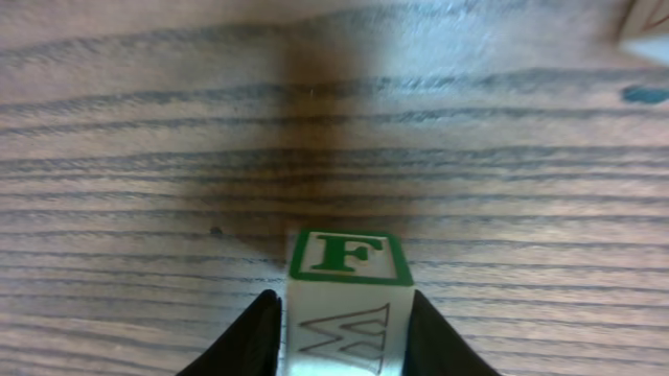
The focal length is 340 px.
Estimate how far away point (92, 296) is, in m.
0.111
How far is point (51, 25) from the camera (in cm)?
8.8
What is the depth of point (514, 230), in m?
0.104
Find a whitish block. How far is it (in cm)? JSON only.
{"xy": [349, 278], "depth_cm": 7.7}
